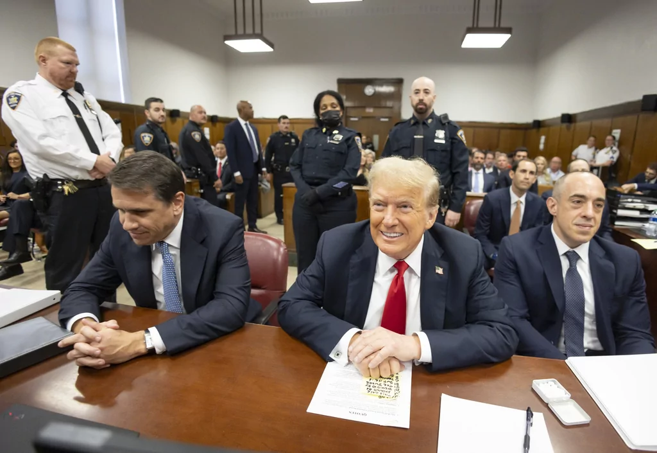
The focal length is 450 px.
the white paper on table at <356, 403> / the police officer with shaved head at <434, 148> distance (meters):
2.0
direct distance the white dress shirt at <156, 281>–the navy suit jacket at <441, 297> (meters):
0.9
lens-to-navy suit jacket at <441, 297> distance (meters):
1.2
